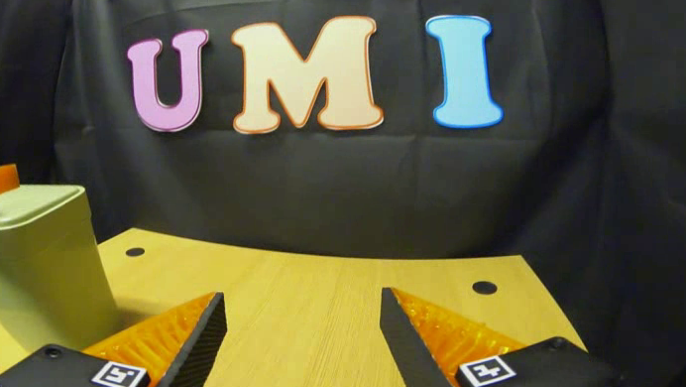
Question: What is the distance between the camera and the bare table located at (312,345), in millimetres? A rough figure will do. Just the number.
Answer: 456

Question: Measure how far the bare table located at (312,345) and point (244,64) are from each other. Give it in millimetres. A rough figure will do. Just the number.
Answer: 688

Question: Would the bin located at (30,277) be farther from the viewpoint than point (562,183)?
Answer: nope

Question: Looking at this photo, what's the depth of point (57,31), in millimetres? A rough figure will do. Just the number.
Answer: 673

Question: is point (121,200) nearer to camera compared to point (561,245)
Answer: nope

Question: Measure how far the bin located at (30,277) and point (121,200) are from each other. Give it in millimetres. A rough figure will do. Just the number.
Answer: 727

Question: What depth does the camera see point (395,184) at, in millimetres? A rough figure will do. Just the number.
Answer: 728

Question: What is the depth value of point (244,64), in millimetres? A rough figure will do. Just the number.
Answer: 696

